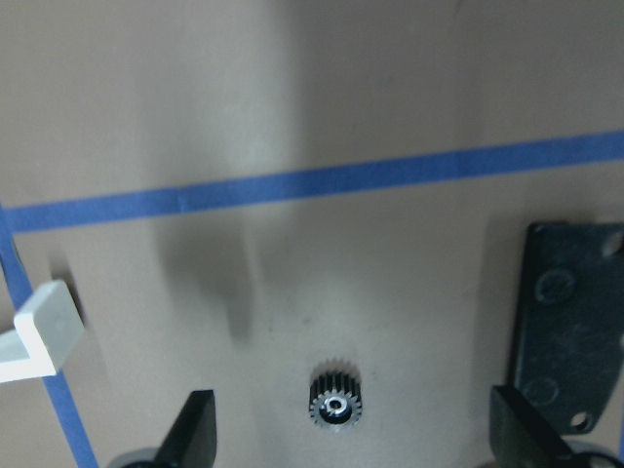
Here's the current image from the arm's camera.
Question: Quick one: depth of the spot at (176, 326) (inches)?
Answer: That's 7.1in.

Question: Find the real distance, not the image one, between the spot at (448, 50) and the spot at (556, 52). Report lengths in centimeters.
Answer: approx 3.4cm

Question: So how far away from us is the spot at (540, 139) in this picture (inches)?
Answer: 6.0in, roughly.

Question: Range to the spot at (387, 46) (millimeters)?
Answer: I'd say 144mm.

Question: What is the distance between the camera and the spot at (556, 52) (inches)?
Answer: Maybe 5.7in.

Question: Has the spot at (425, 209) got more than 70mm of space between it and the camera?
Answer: Yes.

